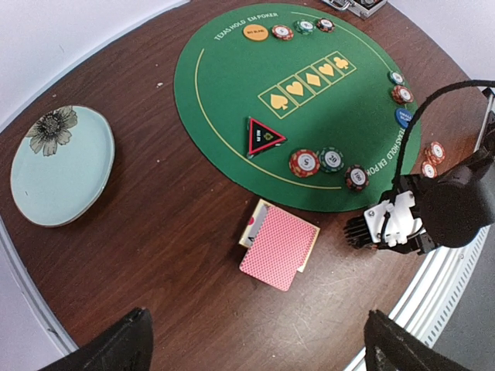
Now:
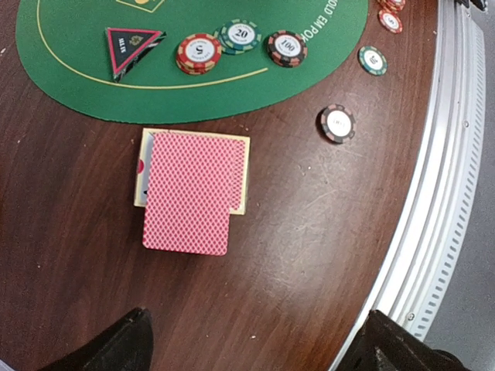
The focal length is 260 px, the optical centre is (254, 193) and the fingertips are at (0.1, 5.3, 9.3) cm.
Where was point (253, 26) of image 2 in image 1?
[341, 156]
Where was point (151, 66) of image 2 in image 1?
[272, 158]
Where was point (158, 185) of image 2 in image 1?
[263, 237]
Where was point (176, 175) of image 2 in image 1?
[274, 235]
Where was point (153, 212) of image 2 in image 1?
[254, 251]
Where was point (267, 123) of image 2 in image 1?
[330, 222]
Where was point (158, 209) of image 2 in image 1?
[258, 251]
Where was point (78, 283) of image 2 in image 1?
[166, 276]
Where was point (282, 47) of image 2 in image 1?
[354, 177]
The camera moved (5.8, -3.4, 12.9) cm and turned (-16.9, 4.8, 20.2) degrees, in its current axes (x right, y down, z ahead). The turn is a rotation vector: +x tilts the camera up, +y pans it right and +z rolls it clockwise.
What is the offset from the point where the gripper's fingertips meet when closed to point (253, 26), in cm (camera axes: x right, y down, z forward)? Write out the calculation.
In image 1: (341, 156)
Lens distortion: too large to triangulate
Estimated depth: about 22.9 cm
Right of the camera: about -0.1 cm
Down from the camera: about -17.1 cm
Offset = (right, down, depth) - fingertips = (-0.1, -17.1, 22.9) - (0.1, 5.3, 9.3) = (-0.2, -22.4, 13.6) cm
Between the fingers? no
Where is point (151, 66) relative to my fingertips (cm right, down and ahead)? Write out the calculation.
In image 1: (272, 158)
Lens distortion: too large to triangulate
Estimated depth: about 21.8 cm
Right of the camera: about -9.9 cm
Down from the camera: about -12.2 cm
Offset = (right, down, depth) - fingertips = (-9.9, -12.2, 21.8) - (0.1, 5.3, 9.3) = (-10.0, -17.5, 12.5) cm
Between the fingers? no
